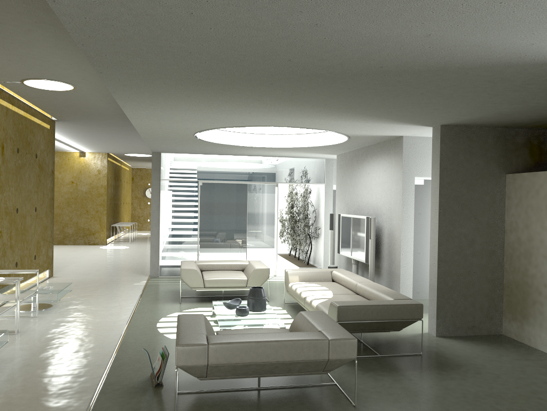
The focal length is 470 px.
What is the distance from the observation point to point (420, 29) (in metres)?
2.75

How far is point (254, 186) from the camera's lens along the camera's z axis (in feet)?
34.9

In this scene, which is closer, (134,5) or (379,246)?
(134,5)

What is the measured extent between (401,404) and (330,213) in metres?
5.79

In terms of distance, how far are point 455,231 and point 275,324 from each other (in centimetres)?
260

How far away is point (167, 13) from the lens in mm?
2570

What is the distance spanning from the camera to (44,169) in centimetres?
936

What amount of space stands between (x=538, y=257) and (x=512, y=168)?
4.11 feet

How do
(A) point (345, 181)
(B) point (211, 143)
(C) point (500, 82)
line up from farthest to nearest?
(A) point (345, 181)
(B) point (211, 143)
(C) point (500, 82)

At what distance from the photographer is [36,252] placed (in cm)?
897

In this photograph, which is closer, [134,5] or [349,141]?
[134,5]

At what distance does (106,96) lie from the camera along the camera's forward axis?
753 cm

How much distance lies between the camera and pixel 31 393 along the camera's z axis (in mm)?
4076

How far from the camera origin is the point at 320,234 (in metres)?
11.2

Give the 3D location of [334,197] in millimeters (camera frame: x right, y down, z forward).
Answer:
(1435, -196, 11212)

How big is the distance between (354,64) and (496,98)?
6.02ft

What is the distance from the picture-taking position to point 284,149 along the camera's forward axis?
9.25 metres

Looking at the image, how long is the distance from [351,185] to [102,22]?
6.98 metres

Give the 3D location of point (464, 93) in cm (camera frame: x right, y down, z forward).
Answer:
(173, -101, 430)

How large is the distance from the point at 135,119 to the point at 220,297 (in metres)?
3.60

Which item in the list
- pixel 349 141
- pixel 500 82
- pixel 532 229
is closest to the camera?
pixel 500 82

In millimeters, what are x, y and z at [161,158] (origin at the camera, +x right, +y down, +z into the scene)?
(-2430, -1015, 10285)

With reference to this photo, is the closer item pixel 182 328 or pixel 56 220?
pixel 182 328
